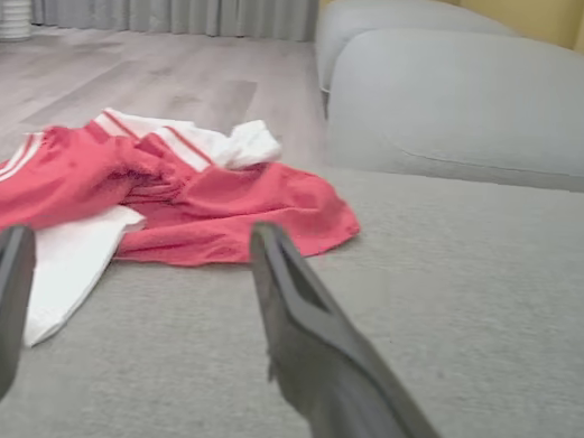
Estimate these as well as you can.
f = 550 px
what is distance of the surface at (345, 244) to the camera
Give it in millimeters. 371 mm or so.
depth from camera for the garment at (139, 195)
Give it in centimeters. About 36.6 cm from the camera.
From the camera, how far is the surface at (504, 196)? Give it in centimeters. 48.9 cm, roughly.
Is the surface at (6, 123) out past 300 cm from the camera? no
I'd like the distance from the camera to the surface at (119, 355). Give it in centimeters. Roughly 25.3 cm from the viewpoint.
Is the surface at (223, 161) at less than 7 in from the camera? no
